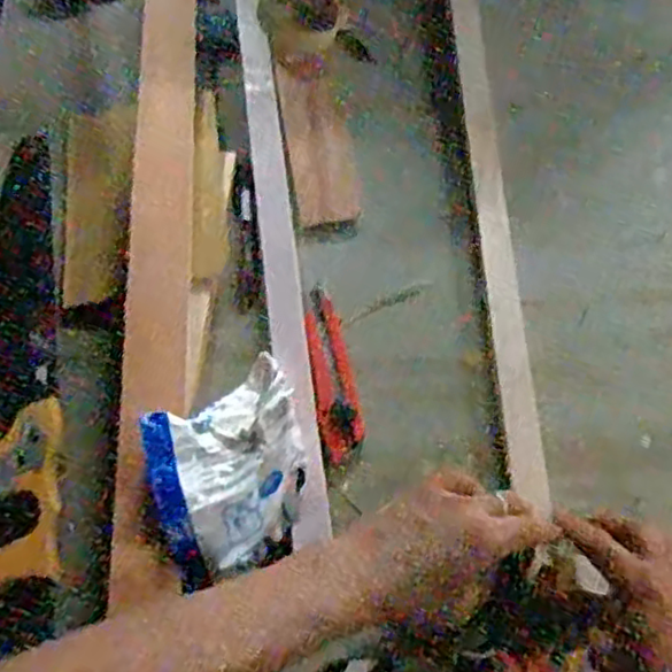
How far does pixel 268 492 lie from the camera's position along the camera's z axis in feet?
1.848

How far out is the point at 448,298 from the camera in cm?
65.9

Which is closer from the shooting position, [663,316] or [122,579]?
[122,579]

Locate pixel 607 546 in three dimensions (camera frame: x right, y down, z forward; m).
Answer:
(0.187, 0.144, 0.537)

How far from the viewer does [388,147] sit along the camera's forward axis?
2.394 ft

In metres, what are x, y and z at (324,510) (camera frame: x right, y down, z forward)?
(-0.008, 0.128, 0.582)

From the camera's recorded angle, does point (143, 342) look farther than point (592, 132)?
No

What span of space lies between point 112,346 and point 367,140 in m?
0.304

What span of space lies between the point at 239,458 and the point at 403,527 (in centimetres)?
13.8

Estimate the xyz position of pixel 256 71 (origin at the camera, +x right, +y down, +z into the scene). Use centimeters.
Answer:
(-7.8, -25.8, 73.8)

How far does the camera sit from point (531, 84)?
0.753 metres

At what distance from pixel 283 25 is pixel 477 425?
1.478 ft

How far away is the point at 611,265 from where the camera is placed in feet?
2.219

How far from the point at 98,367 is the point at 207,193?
172 millimetres

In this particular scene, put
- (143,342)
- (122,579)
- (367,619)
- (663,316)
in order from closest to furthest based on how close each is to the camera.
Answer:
(367,619) → (122,579) → (143,342) → (663,316)

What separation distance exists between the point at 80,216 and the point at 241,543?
1.039ft

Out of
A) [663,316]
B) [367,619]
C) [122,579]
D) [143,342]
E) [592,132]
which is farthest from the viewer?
[592,132]

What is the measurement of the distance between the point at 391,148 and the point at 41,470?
411 mm

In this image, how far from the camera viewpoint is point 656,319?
2.175 feet

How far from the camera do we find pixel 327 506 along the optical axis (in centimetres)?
58.4

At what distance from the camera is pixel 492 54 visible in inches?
29.84

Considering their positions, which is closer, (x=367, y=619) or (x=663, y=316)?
(x=367, y=619)

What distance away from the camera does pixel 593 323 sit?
653 millimetres
